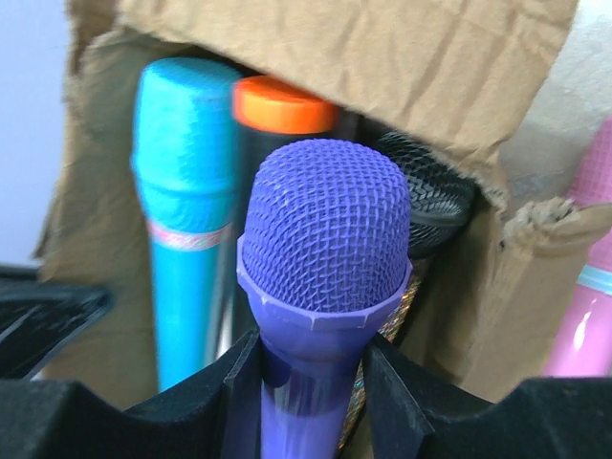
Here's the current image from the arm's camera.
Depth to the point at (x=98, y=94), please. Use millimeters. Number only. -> 155
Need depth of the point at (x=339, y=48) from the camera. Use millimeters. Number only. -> 113
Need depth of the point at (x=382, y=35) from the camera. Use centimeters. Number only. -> 10.9
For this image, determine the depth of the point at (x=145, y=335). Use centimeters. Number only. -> 22.7
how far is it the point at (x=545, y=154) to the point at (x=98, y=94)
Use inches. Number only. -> 8.0
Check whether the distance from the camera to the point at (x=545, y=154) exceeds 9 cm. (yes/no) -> yes
